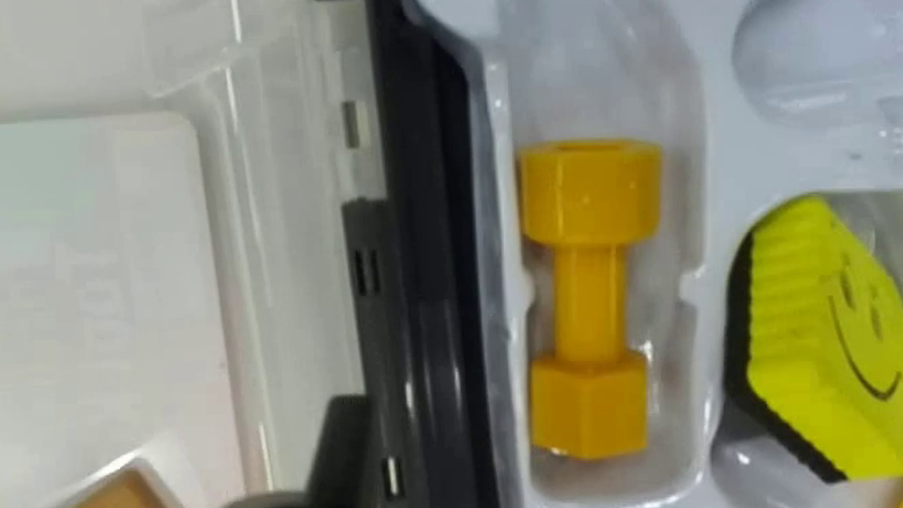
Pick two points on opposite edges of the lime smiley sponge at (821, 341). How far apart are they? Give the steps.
Actual size ≈ 6.1 cm
Endpoints: (816, 477), (828, 202)
Size in the image = √((828 - 816)² + (477 - 202)²) = 275 px
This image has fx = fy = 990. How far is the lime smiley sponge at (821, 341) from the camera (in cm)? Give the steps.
Distance = focal length · actual size / size in the image = 990 · 6.1 / 275 = 22.0 cm
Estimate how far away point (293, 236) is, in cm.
24.9
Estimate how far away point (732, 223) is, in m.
0.216
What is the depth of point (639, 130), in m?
0.215
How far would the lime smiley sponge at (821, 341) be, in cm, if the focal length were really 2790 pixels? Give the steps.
Distance = focal length · actual size / size in the image = 2790 · 6.1 / 275 = 61.9 cm
